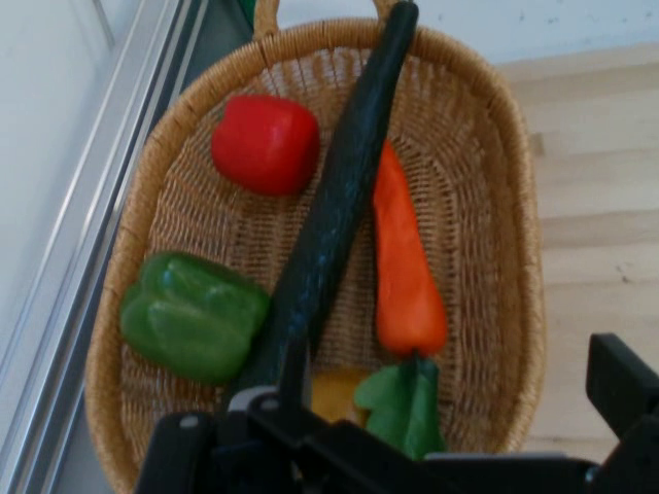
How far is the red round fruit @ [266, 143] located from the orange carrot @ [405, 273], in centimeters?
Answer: 13 cm
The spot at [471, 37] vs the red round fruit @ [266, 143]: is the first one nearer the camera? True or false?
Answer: false
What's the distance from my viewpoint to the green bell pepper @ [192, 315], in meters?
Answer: 0.36 m
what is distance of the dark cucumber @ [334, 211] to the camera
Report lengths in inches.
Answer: 16 in
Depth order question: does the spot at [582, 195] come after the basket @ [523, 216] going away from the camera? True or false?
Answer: true
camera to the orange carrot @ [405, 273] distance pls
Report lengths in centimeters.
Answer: 38 cm
